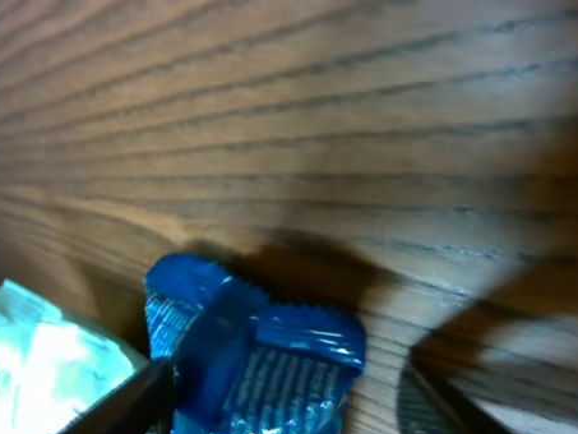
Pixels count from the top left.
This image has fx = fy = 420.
A horizontal scan of the image sees the pale green packet near (58, 361) before the crinkled blue wrapper near (268, 358). At which edge, left or right, does the scan finish?

right

Claim one: the pale green packet near (58, 361) sits left of the crinkled blue wrapper near (268, 358). Claim two: the pale green packet near (58, 361) sits right of the crinkled blue wrapper near (268, 358). Which claim is false, the first claim or the second claim?

the second claim

